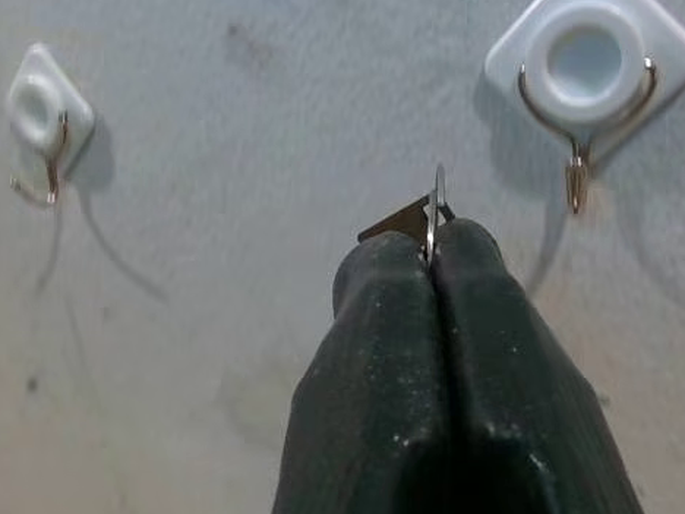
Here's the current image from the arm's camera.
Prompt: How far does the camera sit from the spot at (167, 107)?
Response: Around 23 centimeters.

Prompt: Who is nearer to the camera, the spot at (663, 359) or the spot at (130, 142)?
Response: The spot at (663, 359).

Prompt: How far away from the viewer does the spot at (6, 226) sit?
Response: Around 30 centimeters.

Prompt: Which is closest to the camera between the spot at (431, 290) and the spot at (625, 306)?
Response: The spot at (431, 290).

